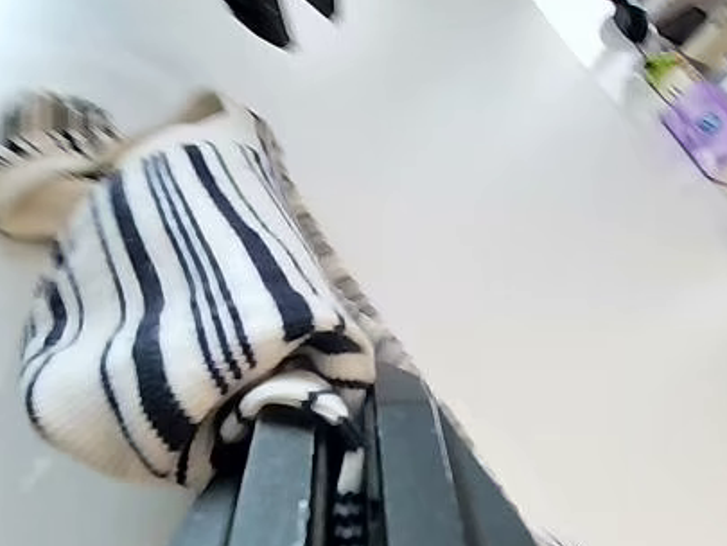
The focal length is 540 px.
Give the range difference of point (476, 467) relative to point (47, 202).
-14.3 centimeters
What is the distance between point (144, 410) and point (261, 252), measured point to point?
3.7 centimeters
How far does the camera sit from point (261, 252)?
9.8 centimeters
